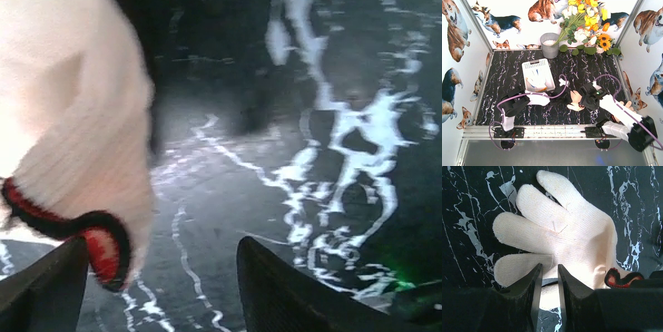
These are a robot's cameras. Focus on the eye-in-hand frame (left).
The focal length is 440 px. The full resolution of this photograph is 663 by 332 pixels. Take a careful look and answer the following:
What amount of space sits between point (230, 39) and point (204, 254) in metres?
0.103

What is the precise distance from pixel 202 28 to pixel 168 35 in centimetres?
1.3

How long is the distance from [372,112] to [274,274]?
10.2cm

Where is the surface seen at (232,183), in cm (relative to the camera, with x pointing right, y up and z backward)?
(0.5, -0.8, -19.6)

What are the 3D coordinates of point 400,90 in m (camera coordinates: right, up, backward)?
(0.069, 0.029, -0.179)

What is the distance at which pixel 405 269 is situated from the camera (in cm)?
22.1

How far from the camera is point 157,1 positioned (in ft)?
0.526

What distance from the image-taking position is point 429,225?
20.9 cm

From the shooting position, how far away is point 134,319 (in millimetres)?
234

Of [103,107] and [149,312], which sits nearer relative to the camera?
[103,107]

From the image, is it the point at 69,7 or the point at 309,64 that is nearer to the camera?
the point at 69,7

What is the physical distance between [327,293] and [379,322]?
0.058ft

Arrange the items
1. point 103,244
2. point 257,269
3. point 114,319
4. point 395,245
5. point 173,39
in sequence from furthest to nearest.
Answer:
point 114,319, point 395,245, point 173,39, point 103,244, point 257,269

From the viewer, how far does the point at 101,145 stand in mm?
157

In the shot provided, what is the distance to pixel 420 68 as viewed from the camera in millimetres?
176

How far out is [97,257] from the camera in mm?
144

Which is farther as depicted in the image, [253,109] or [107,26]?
[253,109]

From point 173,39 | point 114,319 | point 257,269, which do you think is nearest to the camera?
point 257,269

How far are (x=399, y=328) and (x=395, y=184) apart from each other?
0.133 meters

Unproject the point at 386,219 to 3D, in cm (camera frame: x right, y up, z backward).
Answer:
(7.5, -2.4, -20.7)

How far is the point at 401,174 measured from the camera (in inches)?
7.74

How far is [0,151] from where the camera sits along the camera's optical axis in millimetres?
175

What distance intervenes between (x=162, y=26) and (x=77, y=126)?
0.049 m
